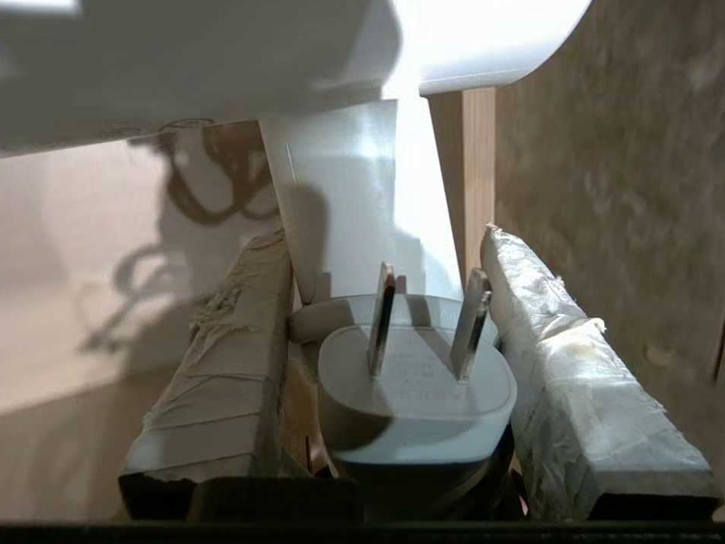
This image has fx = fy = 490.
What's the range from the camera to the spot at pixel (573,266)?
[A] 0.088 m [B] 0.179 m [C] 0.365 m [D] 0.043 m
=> [C] 0.365 m
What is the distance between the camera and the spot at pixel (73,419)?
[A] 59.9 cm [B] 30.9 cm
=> [B] 30.9 cm
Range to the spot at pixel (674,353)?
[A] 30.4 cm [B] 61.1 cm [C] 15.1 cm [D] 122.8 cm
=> [A] 30.4 cm
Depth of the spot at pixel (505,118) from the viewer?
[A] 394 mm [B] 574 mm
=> [A] 394 mm
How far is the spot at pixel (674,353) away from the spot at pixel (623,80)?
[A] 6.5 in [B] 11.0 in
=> [A] 6.5 in
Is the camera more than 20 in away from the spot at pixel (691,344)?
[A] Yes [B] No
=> [B] No
